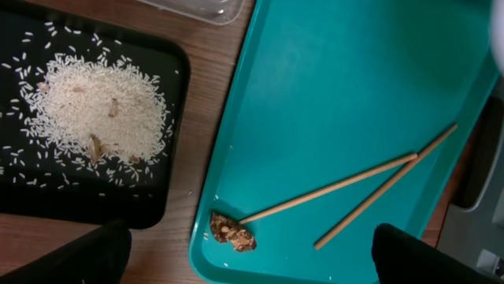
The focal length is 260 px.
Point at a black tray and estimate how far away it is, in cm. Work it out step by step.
Location: (74, 203)
Endpoints: (72, 220), (97, 21)
Size in pixels = √((97 − 72)² + (220 − 21)²) = 201 px
Physical size ≈ 20.4 cm
Distance = focal length × physical size / size in pixels = 260 × 20.4 / 201 = 26.4 cm
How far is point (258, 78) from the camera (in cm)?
27.7
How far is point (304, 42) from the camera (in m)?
0.275
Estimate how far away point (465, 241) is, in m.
0.341
